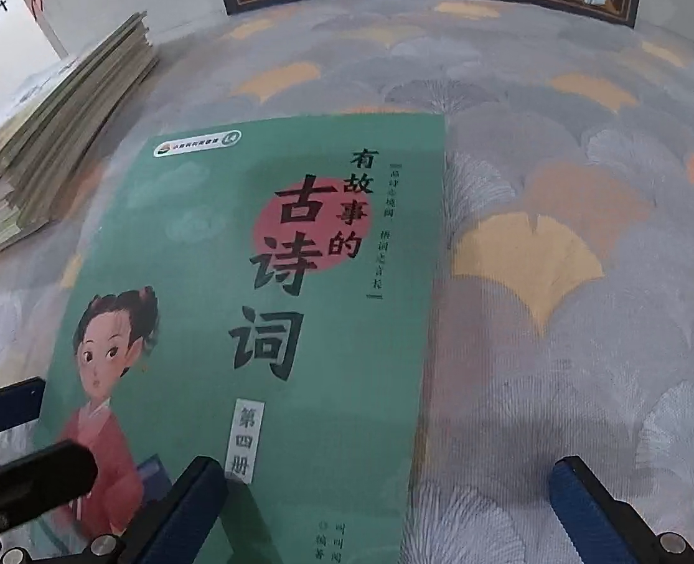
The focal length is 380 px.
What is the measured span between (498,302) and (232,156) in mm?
141

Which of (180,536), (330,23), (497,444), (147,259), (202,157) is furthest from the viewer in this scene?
(330,23)

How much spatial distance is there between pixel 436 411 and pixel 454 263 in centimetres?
5.1

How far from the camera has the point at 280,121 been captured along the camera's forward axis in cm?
18.7

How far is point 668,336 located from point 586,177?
7.6cm

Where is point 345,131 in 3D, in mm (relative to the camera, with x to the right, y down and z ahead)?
(-2, -72, 173)

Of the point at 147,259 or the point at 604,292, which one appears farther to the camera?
the point at 147,259

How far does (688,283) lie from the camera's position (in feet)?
0.36

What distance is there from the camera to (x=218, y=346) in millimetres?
130

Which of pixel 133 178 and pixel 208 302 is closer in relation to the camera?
pixel 208 302

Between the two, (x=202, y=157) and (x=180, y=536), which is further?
(x=202, y=157)

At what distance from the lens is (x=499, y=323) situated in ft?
0.38

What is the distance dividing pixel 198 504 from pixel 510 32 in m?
0.32

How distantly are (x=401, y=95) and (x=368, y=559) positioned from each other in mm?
201

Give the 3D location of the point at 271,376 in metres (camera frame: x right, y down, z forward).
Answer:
(-0.025, 0.030, 0.121)

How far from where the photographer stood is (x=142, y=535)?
63mm

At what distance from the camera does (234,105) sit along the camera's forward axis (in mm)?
208

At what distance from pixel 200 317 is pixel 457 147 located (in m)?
0.12

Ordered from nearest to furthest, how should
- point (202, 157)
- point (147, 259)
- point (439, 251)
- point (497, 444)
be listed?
point (497, 444) → point (439, 251) → point (147, 259) → point (202, 157)

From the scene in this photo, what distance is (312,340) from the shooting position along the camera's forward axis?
0.408ft

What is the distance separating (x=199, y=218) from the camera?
162 millimetres

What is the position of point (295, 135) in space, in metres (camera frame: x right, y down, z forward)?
(-0.026, -0.072, 0.178)

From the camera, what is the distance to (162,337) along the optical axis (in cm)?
13.7
